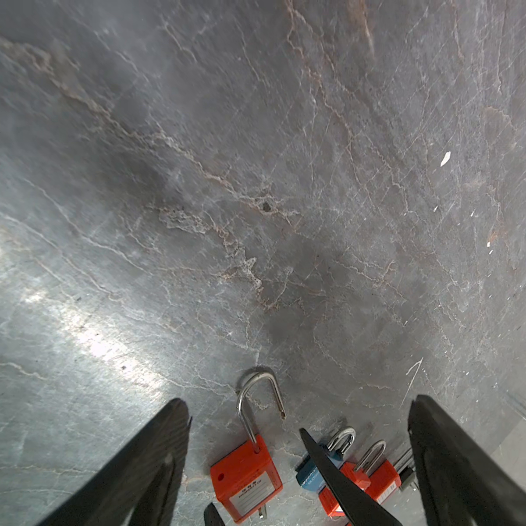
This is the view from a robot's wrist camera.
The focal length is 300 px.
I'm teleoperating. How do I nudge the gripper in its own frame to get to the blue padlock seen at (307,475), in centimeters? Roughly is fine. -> 1 right, then 20 down, then 9 forward
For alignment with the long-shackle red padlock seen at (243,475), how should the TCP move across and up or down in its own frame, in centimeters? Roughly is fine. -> 4 left, then 13 down
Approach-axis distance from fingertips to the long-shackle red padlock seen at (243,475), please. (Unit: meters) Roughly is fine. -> 0.05
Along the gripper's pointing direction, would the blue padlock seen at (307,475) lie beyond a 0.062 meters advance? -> yes
